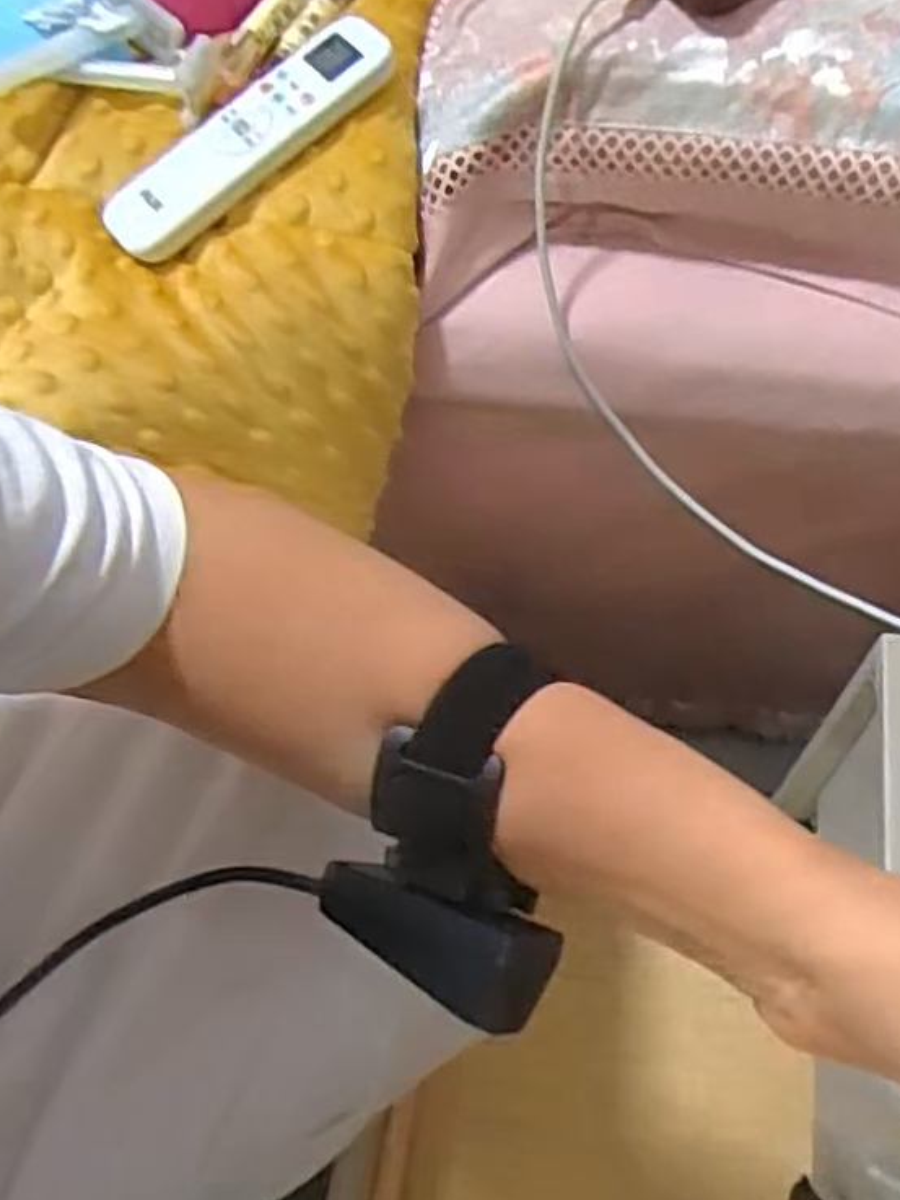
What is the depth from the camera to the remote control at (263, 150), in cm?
46.4
